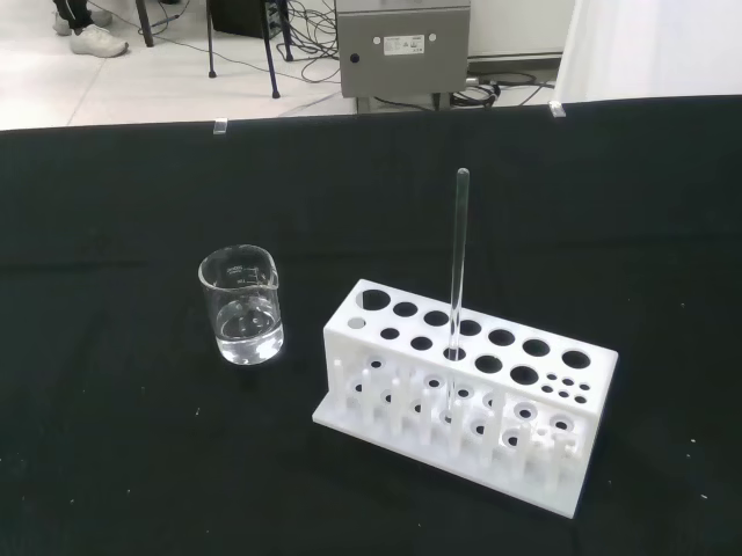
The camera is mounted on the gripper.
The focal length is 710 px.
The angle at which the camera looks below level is 40°.
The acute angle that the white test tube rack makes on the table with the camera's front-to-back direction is 63°.
